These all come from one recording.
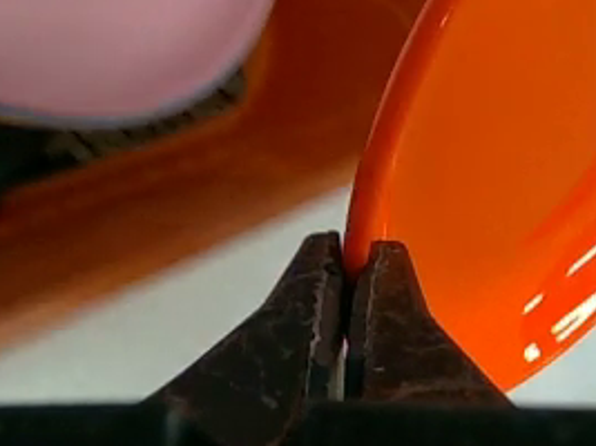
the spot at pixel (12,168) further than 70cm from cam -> nope
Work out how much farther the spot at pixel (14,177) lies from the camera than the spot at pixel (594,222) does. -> 13.3cm
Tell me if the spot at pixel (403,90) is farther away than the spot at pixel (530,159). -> nope
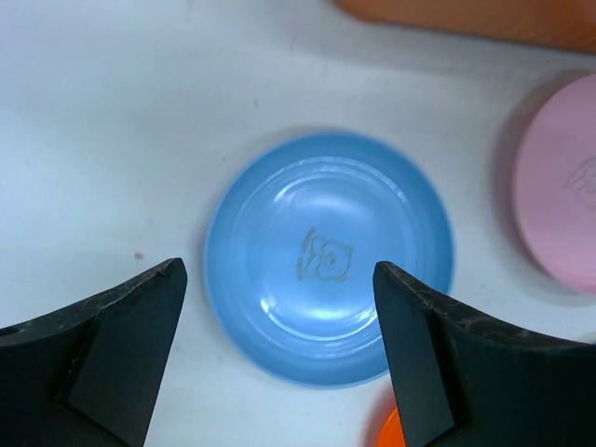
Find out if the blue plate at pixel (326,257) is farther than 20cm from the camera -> yep
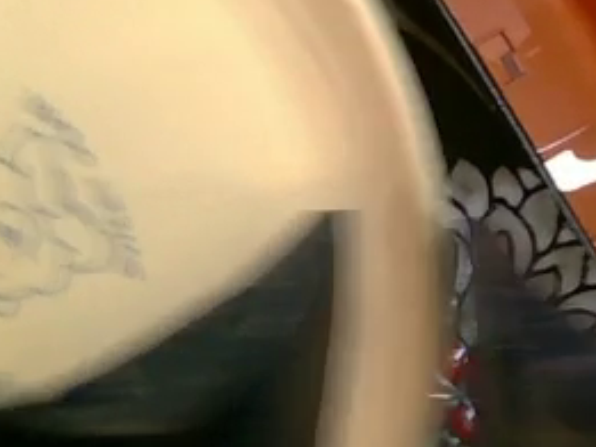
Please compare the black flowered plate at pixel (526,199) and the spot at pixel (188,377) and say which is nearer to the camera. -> the spot at pixel (188,377)
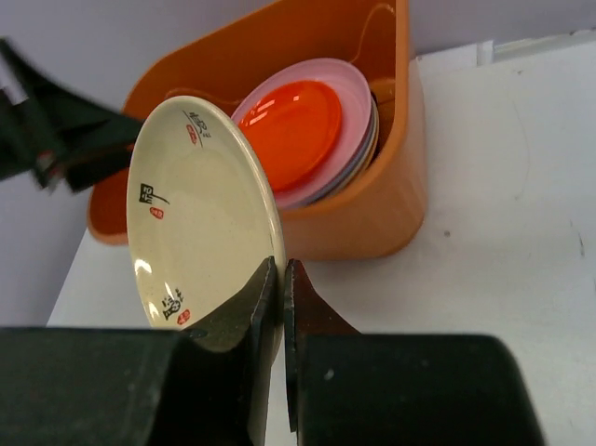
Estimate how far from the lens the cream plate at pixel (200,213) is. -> 20.0cm
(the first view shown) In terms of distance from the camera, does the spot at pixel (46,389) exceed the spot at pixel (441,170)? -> yep
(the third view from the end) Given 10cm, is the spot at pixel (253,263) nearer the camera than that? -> nope
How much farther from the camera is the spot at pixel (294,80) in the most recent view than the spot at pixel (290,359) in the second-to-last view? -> 33.5cm
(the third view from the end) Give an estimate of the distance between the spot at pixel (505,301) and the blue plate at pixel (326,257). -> 17.6cm
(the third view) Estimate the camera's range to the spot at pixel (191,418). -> 7.0cm
